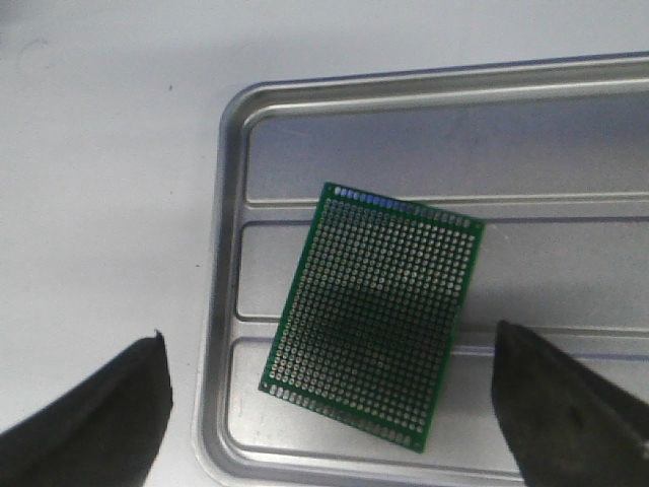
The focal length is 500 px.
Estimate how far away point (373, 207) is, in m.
0.187
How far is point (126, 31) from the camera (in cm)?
23.5
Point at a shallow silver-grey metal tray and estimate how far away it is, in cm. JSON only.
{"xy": [228, 304], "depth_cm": 19.1}
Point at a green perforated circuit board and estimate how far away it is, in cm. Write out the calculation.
Location: (373, 314)
Endpoints: (340, 421), (402, 201)
Size in pixels = √((402 - 340)² + (421 - 201)²) = 229 px
Physical size ≈ 8.1 cm
Distance = focal length · physical size / size in pixels = 500 · 8.1 / 229 = 17.7 cm
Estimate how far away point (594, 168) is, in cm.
17.5
